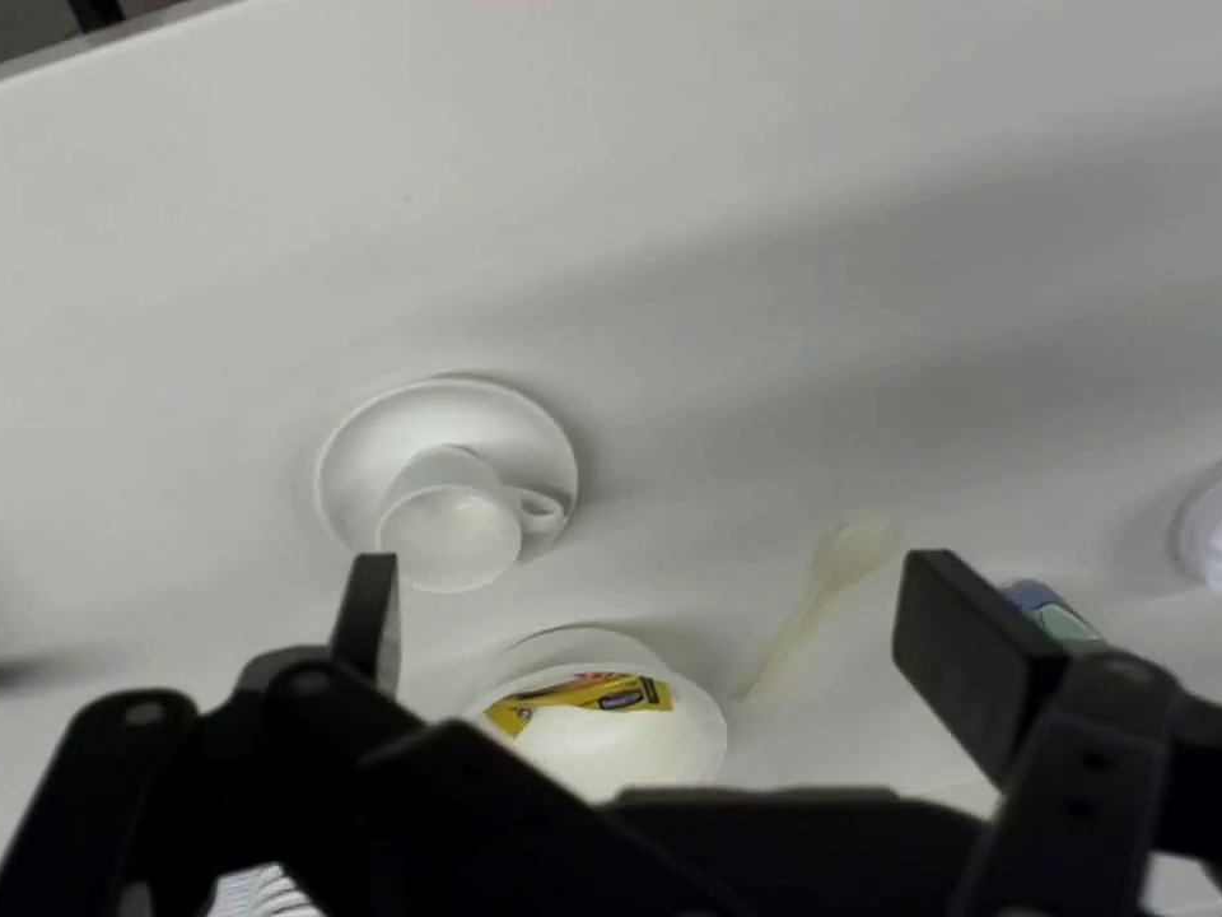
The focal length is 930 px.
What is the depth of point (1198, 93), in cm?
35.0
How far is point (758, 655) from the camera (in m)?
0.534
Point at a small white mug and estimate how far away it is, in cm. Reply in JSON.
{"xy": [457, 520], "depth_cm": 42.3}
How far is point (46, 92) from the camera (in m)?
0.330
